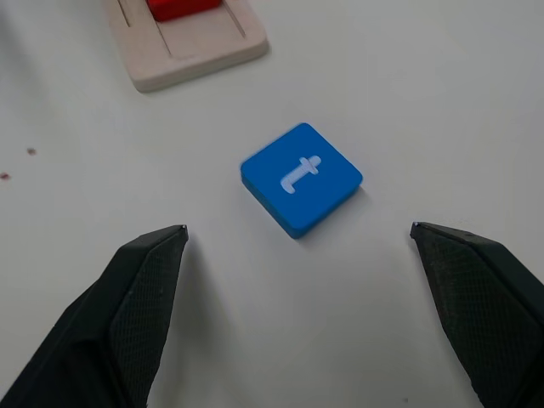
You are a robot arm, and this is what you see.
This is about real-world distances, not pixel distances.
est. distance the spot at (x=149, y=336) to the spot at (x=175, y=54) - 12 centimetres
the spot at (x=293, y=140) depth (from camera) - 12 centimetres
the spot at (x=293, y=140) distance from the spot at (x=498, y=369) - 8 centimetres
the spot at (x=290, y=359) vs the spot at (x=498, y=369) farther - the spot at (x=290, y=359)
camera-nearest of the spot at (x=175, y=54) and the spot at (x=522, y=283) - the spot at (x=522, y=283)
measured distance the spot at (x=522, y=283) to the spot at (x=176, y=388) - 9 centimetres
